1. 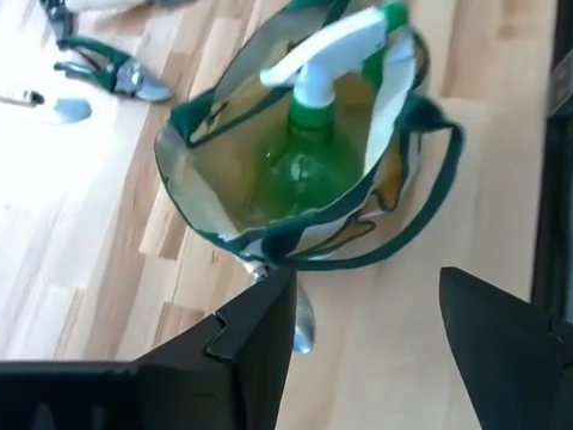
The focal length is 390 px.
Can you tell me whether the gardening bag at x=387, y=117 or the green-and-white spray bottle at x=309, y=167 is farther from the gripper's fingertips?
green-and-white spray bottle
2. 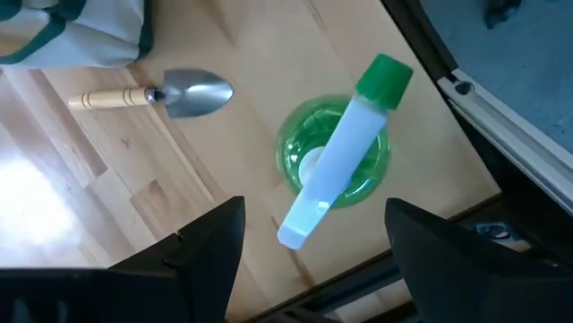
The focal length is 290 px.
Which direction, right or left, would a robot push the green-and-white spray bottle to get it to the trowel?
left
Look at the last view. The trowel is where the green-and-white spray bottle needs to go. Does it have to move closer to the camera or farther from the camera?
farther
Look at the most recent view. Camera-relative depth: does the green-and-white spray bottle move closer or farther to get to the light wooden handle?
farther
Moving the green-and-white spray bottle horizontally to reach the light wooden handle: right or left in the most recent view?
left
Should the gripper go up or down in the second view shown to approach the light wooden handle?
up
